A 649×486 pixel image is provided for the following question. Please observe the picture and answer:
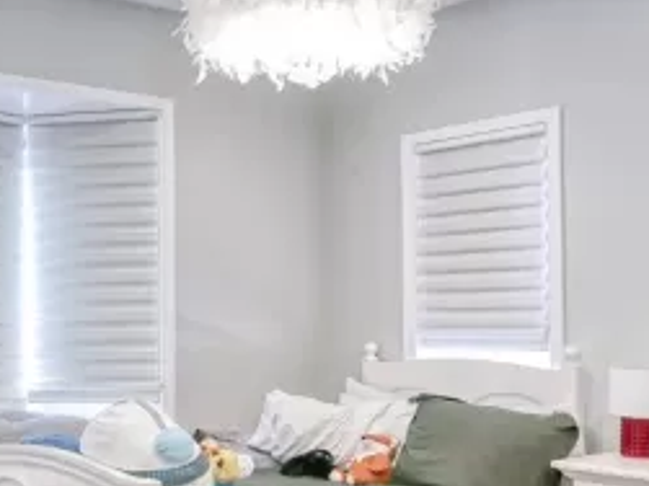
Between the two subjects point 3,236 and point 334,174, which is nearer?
point 3,236

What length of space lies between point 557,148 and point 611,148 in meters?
0.21

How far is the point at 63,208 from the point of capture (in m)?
4.40

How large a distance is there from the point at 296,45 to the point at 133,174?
2074 mm

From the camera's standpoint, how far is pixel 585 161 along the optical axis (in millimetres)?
4363

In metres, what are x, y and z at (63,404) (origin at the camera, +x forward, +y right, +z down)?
(4.34, -1.16, 0.72)

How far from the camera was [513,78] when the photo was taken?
15.1 feet

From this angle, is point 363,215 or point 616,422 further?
point 363,215

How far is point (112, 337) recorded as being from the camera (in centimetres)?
439

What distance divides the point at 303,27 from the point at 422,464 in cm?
205

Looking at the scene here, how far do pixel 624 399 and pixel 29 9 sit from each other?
2768 mm

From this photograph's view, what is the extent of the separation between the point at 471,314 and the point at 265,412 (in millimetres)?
995

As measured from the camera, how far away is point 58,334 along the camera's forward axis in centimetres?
435

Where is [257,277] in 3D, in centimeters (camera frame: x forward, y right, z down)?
(493, -34, 17)

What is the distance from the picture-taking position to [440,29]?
4859 mm

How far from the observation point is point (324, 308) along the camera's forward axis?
519 cm

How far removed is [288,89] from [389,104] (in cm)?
52

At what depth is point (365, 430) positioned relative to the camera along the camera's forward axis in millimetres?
4280

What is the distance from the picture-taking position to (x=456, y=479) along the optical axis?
154 inches

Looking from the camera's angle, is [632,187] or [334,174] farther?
[334,174]

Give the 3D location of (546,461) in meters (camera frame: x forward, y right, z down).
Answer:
(3.97, 0.80, 0.82)
